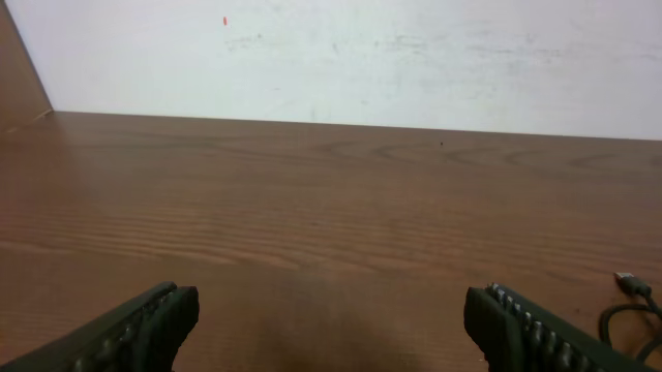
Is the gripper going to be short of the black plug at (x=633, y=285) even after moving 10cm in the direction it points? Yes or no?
yes

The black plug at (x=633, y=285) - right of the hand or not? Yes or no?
yes

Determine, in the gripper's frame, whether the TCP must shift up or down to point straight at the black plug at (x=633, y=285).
down

